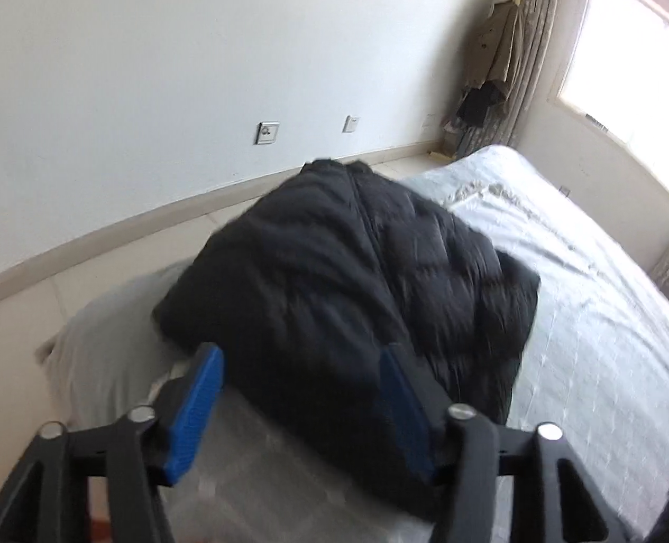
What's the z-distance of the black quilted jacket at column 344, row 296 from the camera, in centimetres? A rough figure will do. 19 centimeters
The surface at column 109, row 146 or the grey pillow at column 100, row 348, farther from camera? the surface at column 109, row 146
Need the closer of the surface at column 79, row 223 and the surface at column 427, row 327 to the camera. the surface at column 427, row 327
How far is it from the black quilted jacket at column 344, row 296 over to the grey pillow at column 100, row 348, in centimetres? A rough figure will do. 19 centimeters
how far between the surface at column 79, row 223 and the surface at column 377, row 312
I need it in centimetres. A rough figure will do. 94 centimeters
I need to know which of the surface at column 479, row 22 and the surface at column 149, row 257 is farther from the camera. the surface at column 479, row 22
